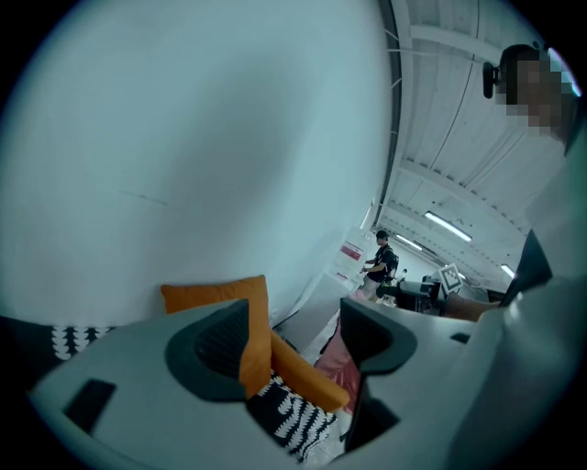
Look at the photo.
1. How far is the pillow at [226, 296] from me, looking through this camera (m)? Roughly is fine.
About 0.37 m.
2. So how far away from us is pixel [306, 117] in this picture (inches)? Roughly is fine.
Roughly 14 in from the viewpoint.
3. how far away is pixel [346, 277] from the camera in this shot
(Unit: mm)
I'd say 1100 mm.
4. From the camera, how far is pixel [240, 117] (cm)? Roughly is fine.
Estimated at 24 cm.
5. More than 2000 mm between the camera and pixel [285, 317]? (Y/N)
N.
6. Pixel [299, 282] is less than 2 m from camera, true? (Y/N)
Y.
